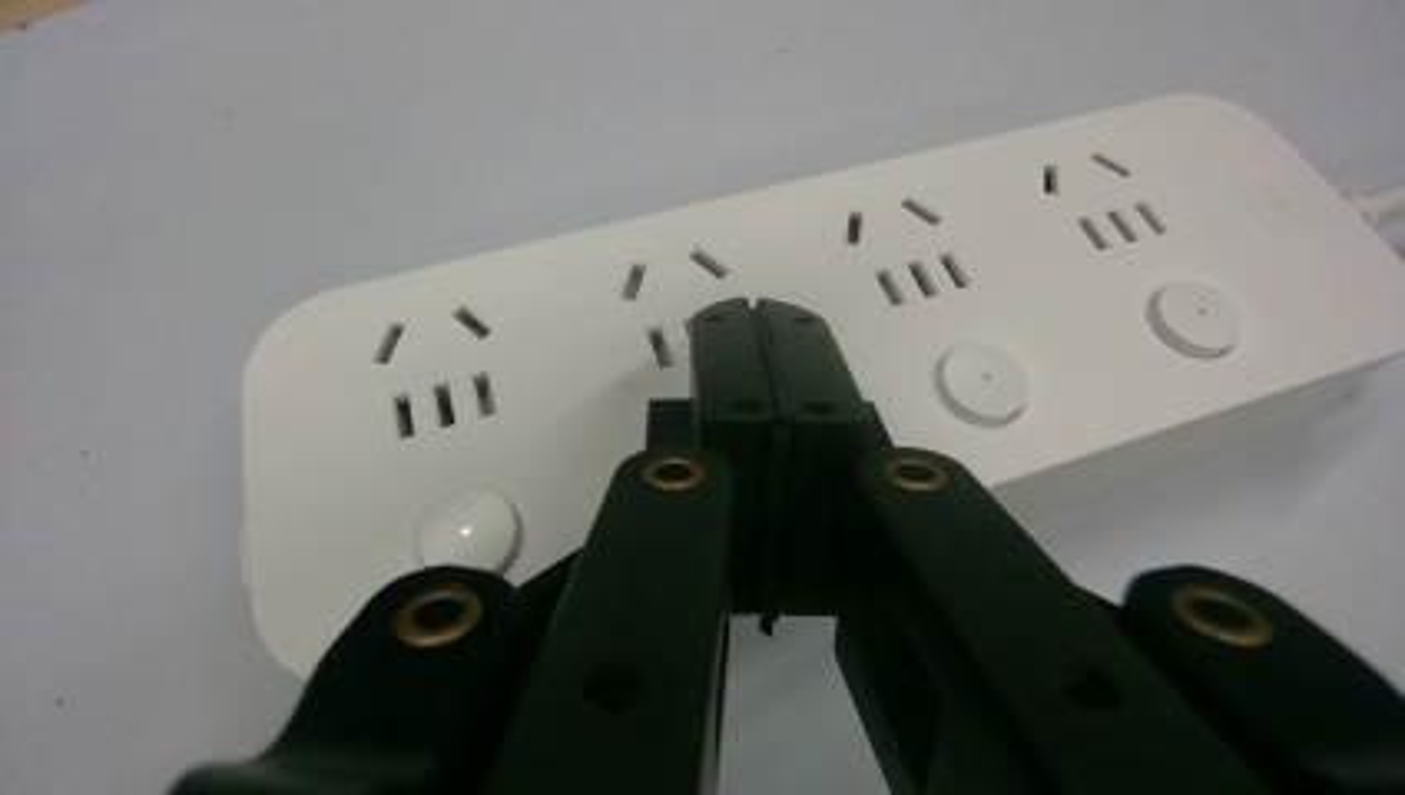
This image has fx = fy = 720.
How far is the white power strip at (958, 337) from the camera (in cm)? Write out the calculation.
Real size ≈ 20.1 cm
Edges: (245, 498), (1380, 242)
Size in the image = √((1380 - 245)² + (498 - 242)²) = 1164 px
Depth = focal length · real size / size in the image = 720 · 20.1 / 1164 = 12.4 cm
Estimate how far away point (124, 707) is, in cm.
12.0
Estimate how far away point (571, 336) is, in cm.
12.1
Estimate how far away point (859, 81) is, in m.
0.197
